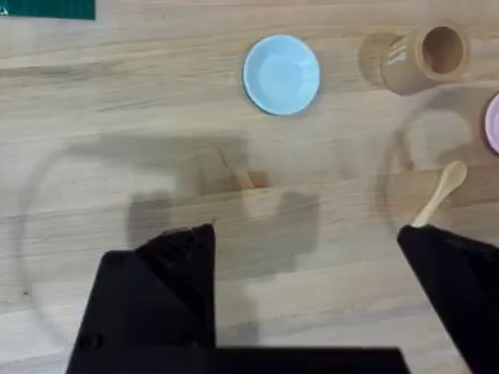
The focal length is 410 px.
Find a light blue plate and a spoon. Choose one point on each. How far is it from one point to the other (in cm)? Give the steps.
Light blue plate: at (282, 76), depth: about 41.6 cm
Spoon: at (438, 191), depth: about 44.7 cm
Difference in the image plane: about 21.1 cm
Depth difference = 44.7 - 41.6 = 3.1 cm
Straight-line distance = sqrt(difference in the image plane^2 + depth difference^2) = sqrt(21.1^2 + 3.1^2) = 21.3 cm
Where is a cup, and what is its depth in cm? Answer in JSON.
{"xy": [425, 56], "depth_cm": 41.6}
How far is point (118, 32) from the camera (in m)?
0.394
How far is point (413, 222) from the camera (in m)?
0.446
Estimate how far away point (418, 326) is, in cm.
45.5
